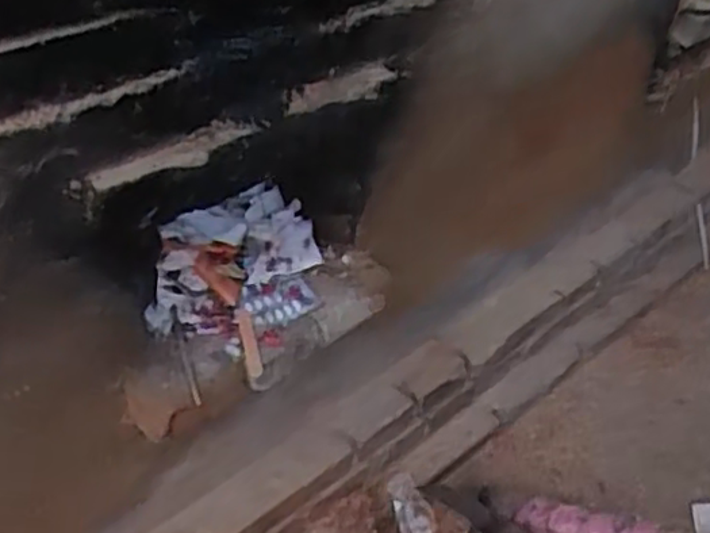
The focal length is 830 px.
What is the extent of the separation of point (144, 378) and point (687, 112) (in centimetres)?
106.5

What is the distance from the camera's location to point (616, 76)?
1.236m

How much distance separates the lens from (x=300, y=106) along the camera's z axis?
0.791 metres

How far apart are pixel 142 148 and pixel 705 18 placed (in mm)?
909

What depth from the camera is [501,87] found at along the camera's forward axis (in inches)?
42.07

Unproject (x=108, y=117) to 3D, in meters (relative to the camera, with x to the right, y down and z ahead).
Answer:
(-0.203, -0.123, 0.686)

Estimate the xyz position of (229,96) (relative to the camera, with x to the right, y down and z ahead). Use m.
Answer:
(-0.113, -0.153, 0.748)

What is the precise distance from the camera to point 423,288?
1181mm

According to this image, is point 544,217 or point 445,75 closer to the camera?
point 445,75

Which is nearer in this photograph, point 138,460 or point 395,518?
point 138,460

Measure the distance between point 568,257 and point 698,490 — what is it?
430mm

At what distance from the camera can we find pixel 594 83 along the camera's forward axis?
47.73 inches

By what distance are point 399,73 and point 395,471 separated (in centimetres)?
62.9

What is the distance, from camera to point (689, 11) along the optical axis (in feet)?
3.950

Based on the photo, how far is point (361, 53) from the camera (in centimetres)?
83.9

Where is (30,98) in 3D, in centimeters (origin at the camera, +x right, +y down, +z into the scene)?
(-24.8, -12.9, 63.8)

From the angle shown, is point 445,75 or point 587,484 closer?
point 445,75

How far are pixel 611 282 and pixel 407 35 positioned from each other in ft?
2.717

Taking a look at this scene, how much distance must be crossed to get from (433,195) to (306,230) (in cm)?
18.5

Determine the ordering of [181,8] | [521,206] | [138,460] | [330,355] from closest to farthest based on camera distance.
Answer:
1. [181,8]
2. [138,460]
3. [330,355]
4. [521,206]

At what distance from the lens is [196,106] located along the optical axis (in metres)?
0.734

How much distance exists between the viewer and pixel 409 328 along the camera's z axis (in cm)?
120.1

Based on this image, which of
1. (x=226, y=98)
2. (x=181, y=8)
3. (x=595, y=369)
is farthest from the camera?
(x=595, y=369)
